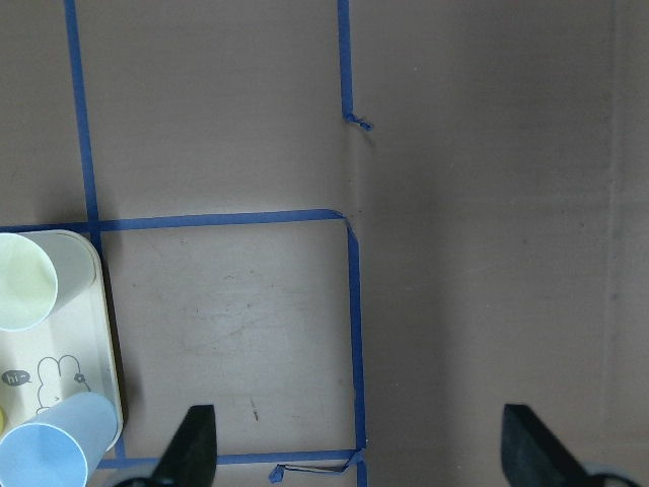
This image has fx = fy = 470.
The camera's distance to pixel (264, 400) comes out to 46.1 centimeters.
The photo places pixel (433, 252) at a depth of 43.9 centimeters.
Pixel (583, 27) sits 41.1 centimeters from the camera.
